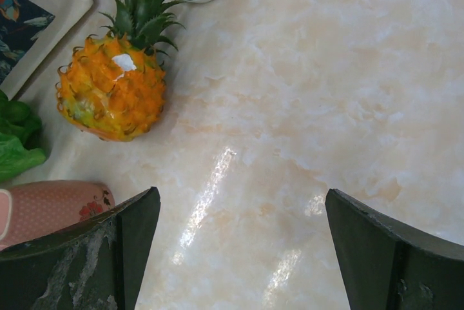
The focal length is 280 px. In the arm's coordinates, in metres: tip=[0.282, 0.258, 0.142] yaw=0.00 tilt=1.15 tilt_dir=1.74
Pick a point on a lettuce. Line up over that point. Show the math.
Lettuce: at (9, 154)
Spot straight below the gripper: (293, 210)
Error right in the image ≈ -0.358 m
Error up in the image ≈ 0.075 m
Image right, in the arm's axes = (cos(yaw), sin(yaw)) = (cos(0.00), sin(0.00)) = (1.000, 0.000)
Image up, in the arm's axes = (-sin(yaw), cos(yaw)) = (0.000, 1.000)
Move = error right · image right + error up · image up = -0.358 · (1.000, 0.000) + 0.075 · (0.000, 1.000) = (-0.358, 0.075) m
Goal = tip + move = (0.282, 0.258) + (-0.358, 0.075) = (-0.076, 0.333) m
Distance to move = √((-0.358)² + 0.075²) = 0.366 m
Lined up before moving (within 0.02 m)? 0.366 ≥ 0.02, so no
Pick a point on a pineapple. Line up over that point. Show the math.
Pineapple: at (110, 86)
Spot straight below the gripper: (293, 210)
Error right in the image ≈ -0.150 m
Error up in the image ≈ 0.111 m
Image right, in the arm's axes = (cos(yaw), sin(yaw)) = (cos(0.00), sin(0.00)) = (1.000, 0.000)
Image up, in the arm's axes = (-sin(yaw), cos(yaw)) = (0.000, 1.000)
Move = error right · image right + error up · image up = -0.150 · (1.000, 0.000) + 0.111 · (0.000, 1.000) = (-0.150, 0.111) m
Goal = tip + move = (0.282, 0.258) + (-0.150, 0.111) = (0.132, 0.369) m
Distance to move = √((-0.150)² + 0.111²) = 0.187 m
Lined up before moving (within 0.02 m)? 0.187 ≥ 0.02, so no
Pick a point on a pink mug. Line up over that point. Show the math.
Pink mug: at (27, 211)
Spot straight below the gripper: (293, 210)
Error right in the image ≈ -0.239 m
Error up in the image ≈ -0.002 m
Image right, in the arm's axes = (cos(yaw), sin(yaw)) = (cos(0.00), sin(0.00)) = (1.000, 0.000)
Image up, in the arm's axes = (-sin(yaw), cos(yaw)) = (0.000, 1.000)
Move = error right · image right + error up · image up = -0.239 · (1.000, 0.000) + (-0.002) · (0.000, 1.000) = (-0.239, -0.002) m
Goal = tip + move = (0.282, 0.258) + (-0.239, -0.002) = (0.043, 0.256) m
Distance to move = √((-0.239)² + (-0.002)²) = 0.239 m
Lined up before moving (within 0.02 m)? 0.239 ≥ 0.02, so no
